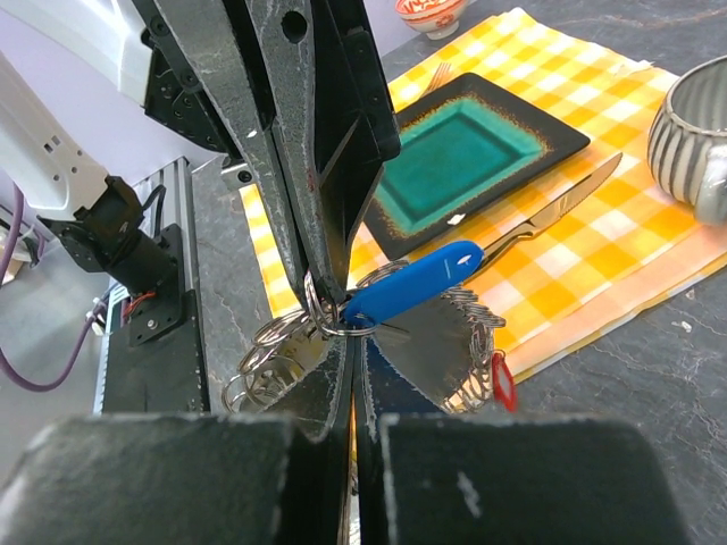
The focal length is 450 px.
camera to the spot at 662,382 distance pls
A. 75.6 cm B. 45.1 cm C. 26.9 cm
C
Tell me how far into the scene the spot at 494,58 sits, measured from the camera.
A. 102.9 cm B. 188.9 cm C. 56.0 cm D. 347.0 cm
C
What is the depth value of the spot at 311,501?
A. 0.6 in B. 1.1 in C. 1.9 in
C
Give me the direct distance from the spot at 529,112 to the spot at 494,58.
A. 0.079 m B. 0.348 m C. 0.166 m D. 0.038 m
C
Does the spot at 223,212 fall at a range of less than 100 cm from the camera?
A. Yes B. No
A
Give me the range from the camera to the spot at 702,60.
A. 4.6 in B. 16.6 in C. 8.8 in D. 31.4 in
B
